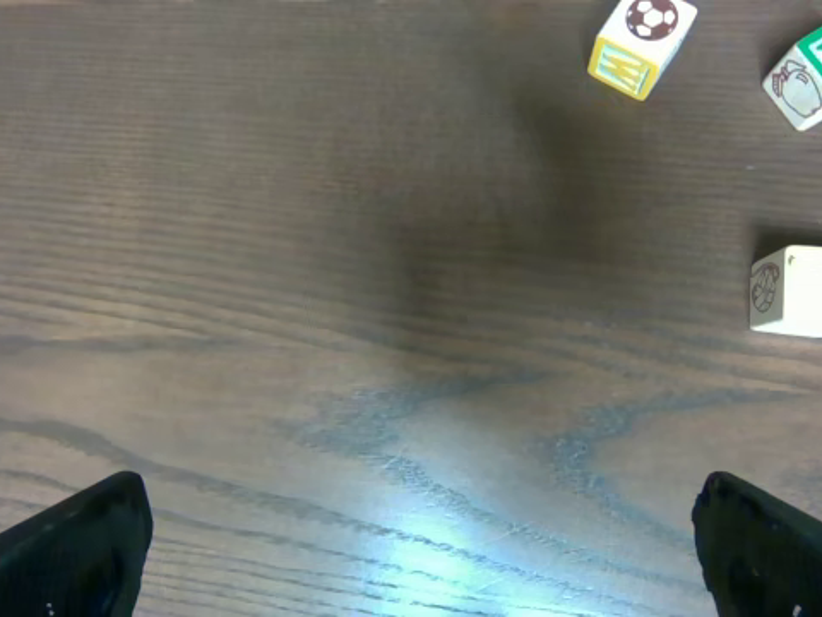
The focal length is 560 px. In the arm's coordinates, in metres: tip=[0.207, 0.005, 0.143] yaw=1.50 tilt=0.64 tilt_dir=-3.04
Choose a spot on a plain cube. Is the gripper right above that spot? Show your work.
Plain cube: pixel (810, 285)
Spot straight below the gripper: (457, 446)
Error right in the image ~ 0.133 m
Error up in the image ~ 0.063 m
Image right, in the arm's axes = (cos(yaw), sin(yaw)) = (cos(1.50), sin(1.50)) = (0.071, 0.997)
Image up, in the arm's axes = (-sin(yaw), cos(yaw)) = (-0.997, 0.071)
Move = error right * image right + error up * image up = 0.133 * (0.071, 0.997) + 0.063 * (-0.997, 0.071) = (-0.053, 0.137) m
New position = tip + move = (0.207, 0.005) + (-0.053, 0.137) = (0.154, 0.142) m
Distance to move = sqrt((-0.053)**2 + 0.137**2) = 0.147 m
Lined up (within 0.02 m)? 0.147 >= 0.02, so no
